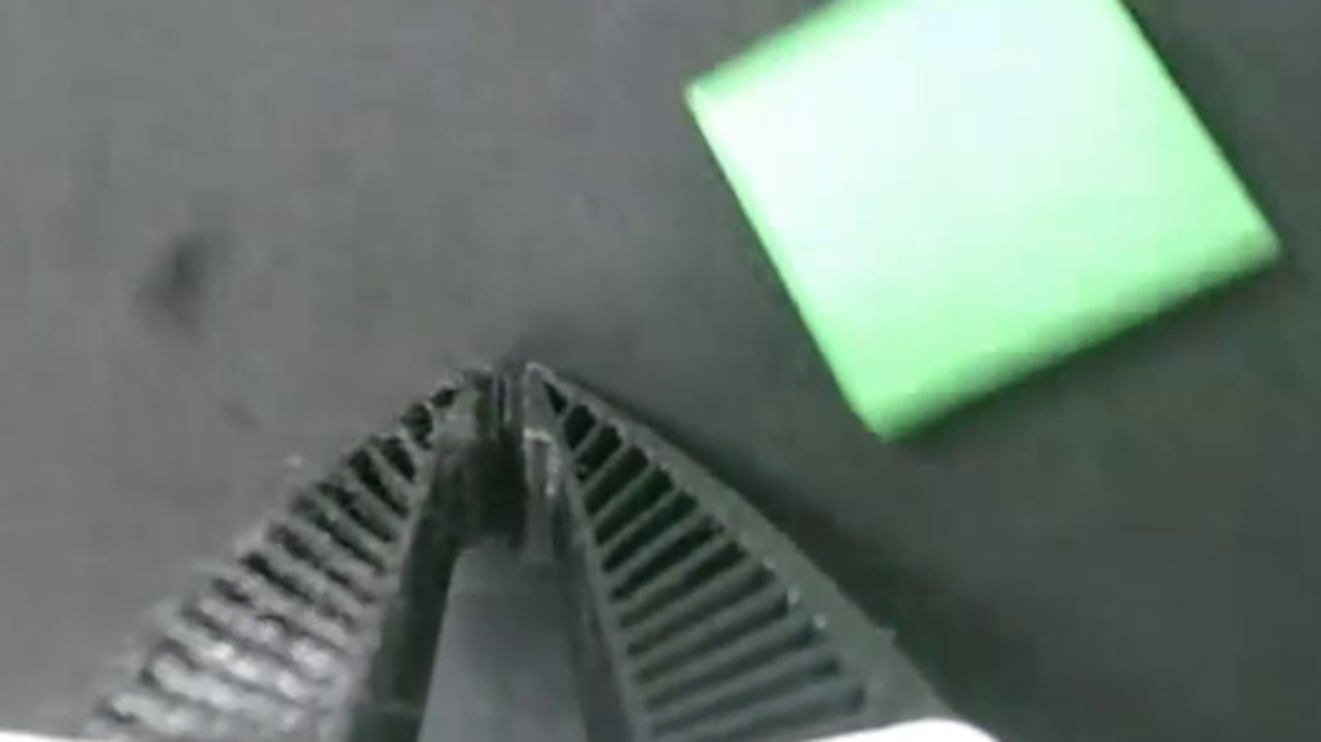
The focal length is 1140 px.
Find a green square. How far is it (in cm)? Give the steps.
Position in the image: (972, 159)
Edge pixels: (781, 278), (1164, 66)
Span in the image = √((1164 − 781)² + (278 − 66)²) = 438 px
Actual span ≈ 4.2 cm
Distance = focal length × actual span ÷ span in the image = 1140 × 4.2 ÷ 438 = 10.9 cm
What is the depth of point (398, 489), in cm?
10.9
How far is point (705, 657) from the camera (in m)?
0.089
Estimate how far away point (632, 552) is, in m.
0.104
